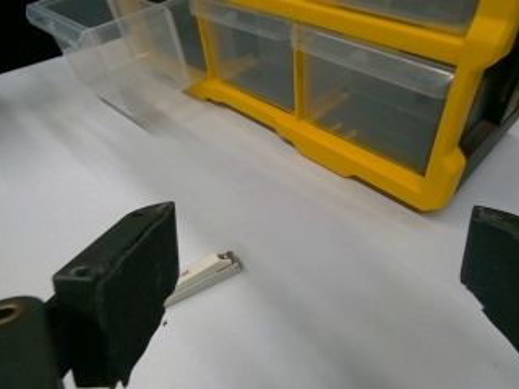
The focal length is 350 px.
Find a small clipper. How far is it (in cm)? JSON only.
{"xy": [205, 276], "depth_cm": 21.9}
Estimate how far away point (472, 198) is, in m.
0.261
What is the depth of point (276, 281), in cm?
22.1
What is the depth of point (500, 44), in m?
0.163
